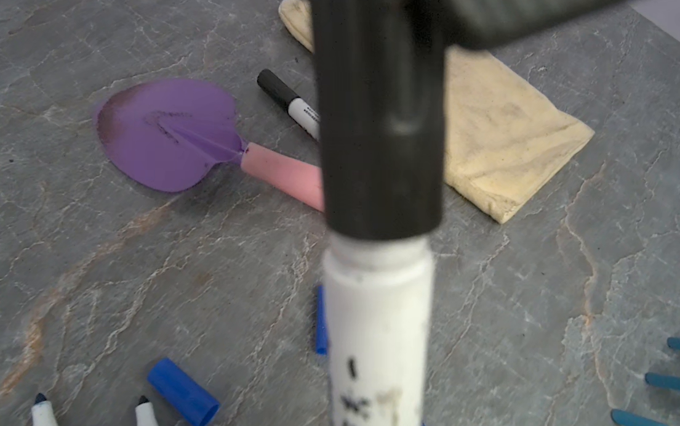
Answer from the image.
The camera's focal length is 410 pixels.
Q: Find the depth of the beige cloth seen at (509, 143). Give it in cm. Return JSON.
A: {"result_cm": 30.9}
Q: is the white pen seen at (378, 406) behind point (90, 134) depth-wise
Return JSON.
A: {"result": false}
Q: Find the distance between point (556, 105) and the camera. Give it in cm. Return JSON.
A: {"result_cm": 35.0}
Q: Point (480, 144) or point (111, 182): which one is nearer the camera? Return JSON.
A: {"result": "point (111, 182)"}
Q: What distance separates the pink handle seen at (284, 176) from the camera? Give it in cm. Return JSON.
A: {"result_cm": 24.5}
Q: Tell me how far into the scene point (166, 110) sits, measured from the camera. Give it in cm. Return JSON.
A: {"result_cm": 25.8}
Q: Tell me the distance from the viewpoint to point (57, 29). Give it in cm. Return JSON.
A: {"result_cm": 31.9}
